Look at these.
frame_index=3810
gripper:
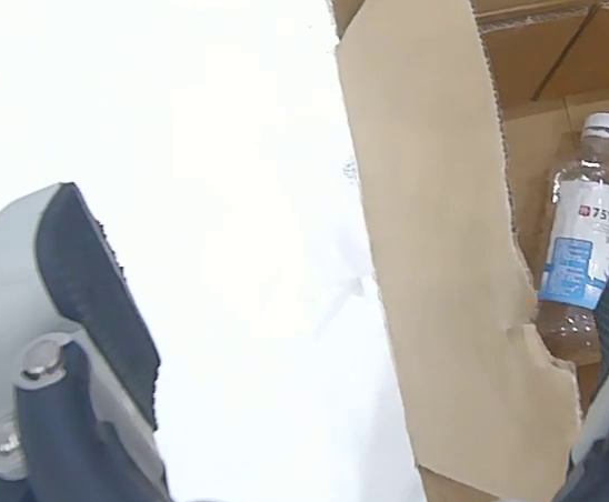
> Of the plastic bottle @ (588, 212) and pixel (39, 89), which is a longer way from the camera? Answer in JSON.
{"value": "pixel (39, 89)"}
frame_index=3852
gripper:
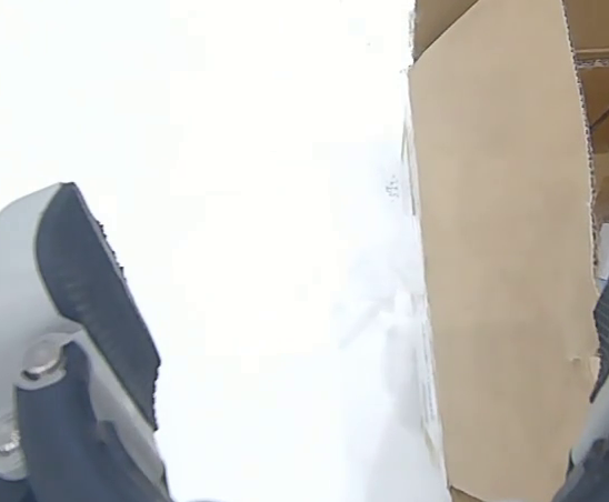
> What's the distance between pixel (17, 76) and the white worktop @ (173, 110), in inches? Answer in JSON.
{"value_in": 6}
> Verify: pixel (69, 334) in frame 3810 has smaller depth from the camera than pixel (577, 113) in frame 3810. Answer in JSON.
{"value": true}
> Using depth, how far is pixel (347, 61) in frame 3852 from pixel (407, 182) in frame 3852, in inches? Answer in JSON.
{"value_in": 5}
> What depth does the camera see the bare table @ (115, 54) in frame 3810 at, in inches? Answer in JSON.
{"value_in": 19}
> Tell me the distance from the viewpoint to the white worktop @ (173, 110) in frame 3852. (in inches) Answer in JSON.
{"value_in": 19}
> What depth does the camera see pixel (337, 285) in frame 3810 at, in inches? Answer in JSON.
{"value_in": 18}
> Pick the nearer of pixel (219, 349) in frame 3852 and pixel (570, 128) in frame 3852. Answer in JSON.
{"value": "pixel (570, 128) in frame 3852"}
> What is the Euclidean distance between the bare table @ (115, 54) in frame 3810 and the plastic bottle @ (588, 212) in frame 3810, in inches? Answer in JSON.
{"value_in": 17}
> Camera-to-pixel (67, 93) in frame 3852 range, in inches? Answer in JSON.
{"value_in": 20}
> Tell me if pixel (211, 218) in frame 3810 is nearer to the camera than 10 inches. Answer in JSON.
{"value": false}
